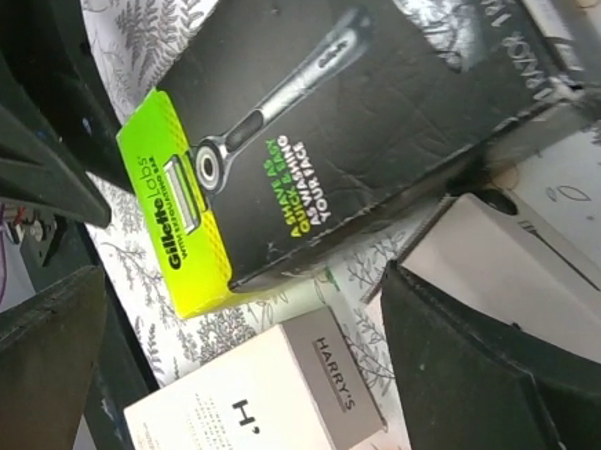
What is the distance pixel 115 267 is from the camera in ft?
1.274

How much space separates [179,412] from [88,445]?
240 millimetres

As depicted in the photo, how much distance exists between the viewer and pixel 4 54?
249mm

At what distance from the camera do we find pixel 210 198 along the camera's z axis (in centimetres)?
21.5

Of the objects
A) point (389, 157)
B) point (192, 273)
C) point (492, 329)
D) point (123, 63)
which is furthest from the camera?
point (123, 63)

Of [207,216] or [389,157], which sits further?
[207,216]

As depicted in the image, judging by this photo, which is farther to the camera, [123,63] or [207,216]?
[123,63]

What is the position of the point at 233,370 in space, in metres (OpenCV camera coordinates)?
(-0.031, 0.067, 0.248)

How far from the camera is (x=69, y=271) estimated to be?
45.6 cm

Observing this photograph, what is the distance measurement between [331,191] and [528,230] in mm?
59

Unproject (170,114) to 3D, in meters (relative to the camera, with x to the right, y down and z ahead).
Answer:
(-0.056, -0.047, 0.228)

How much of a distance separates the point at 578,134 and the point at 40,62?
243mm

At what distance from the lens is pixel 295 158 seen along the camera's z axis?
18.0 centimetres

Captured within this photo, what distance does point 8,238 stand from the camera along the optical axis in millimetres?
550

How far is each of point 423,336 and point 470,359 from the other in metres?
0.024

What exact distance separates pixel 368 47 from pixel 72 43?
17.4 cm

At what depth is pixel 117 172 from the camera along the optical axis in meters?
0.279

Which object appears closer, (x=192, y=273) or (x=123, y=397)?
(x=192, y=273)

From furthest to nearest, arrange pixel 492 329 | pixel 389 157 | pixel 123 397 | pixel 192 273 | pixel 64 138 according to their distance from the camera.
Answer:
pixel 123 397
pixel 64 138
pixel 192 273
pixel 389 157
pixel 492 329

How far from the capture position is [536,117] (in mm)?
130

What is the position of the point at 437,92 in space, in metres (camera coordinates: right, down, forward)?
(0.035, -0.034, 0.142)

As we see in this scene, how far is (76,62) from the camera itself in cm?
25.9

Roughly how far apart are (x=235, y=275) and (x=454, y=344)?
0.397ft
